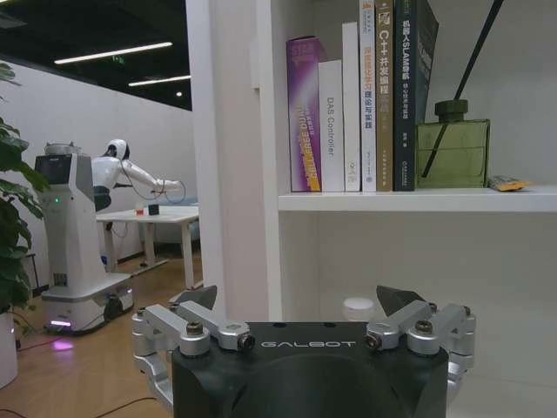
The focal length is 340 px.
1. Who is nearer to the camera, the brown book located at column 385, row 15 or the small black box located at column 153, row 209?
brown book
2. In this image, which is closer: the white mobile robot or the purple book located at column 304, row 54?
purple book
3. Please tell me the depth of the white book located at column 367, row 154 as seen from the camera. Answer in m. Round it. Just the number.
0.44
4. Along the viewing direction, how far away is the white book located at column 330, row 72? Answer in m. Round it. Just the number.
0.44
